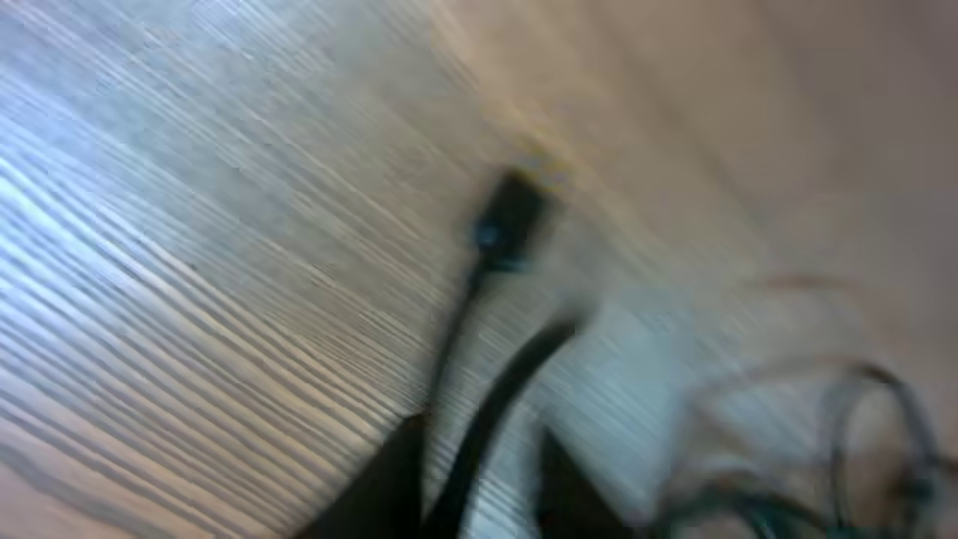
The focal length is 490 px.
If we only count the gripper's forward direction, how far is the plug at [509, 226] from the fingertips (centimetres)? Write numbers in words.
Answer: Twelve centimetres
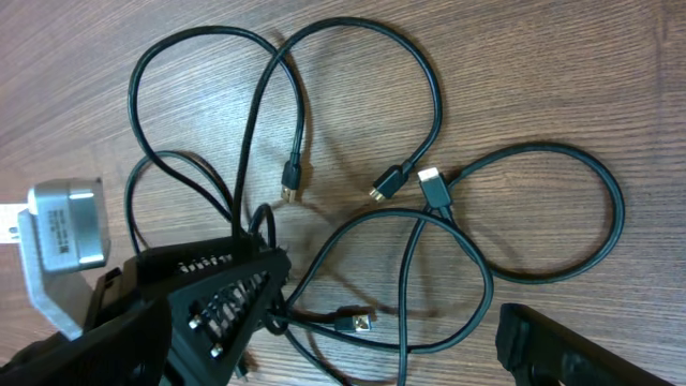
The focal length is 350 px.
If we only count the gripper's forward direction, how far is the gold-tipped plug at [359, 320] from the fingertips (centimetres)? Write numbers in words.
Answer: Thirteen centimetres
